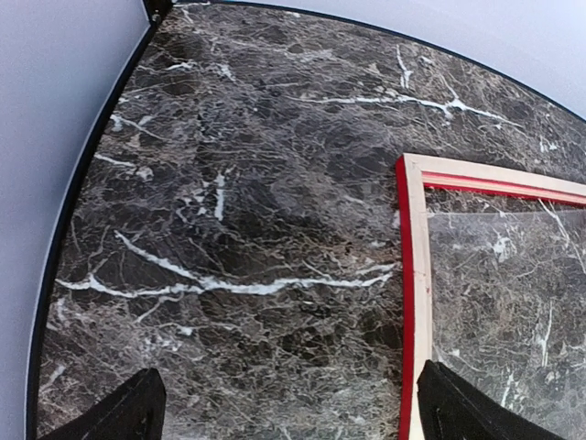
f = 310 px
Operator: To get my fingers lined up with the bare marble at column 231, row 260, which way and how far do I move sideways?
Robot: 44 mm to the left
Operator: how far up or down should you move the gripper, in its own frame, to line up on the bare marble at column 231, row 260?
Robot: 36 mm down
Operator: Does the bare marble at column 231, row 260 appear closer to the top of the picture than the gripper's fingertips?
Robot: yes
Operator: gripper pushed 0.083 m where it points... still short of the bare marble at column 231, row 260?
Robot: yes
